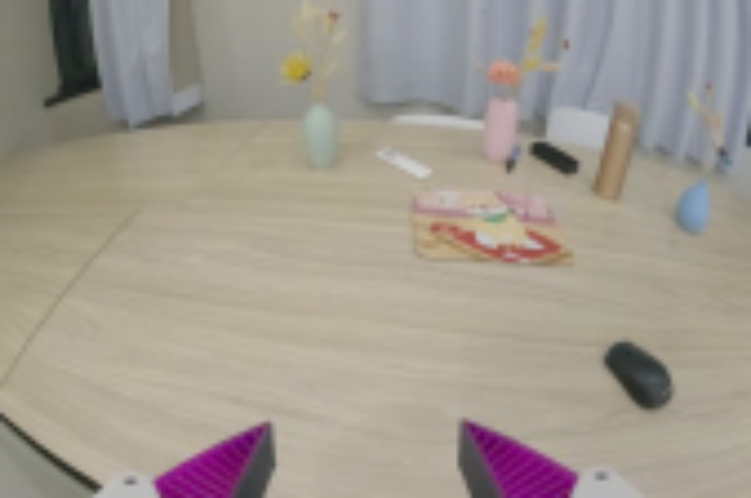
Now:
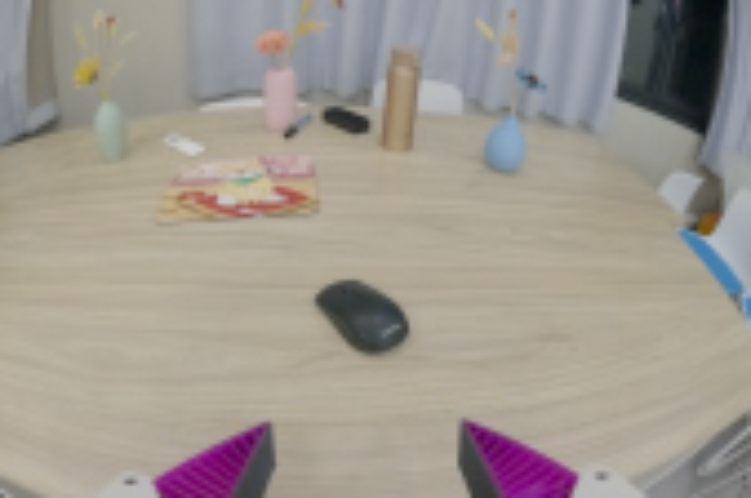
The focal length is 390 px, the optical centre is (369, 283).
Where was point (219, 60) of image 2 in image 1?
[395, 67]
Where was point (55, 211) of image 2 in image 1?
[268, 219]
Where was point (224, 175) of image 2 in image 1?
[468, 208]
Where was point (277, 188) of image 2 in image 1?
[529, 233]
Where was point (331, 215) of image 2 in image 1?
[583, 269]
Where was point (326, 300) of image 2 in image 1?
[613, 360]
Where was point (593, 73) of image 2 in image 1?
[728, 120]
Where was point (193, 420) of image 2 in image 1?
hidden
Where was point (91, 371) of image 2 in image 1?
[403, 427]
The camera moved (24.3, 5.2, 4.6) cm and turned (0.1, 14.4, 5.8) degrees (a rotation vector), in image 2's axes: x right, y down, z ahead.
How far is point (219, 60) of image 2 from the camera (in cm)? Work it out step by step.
Same point in image 1: (395, 67)
Lens distortion: too large to triangulate
Depth by eye ≈ 113.9 cm
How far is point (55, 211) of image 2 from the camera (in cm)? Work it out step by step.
Same point in image 1: (268, 219)
Lens distortion: too large to triangulate
Depth by eye ≈ 52.2 cm
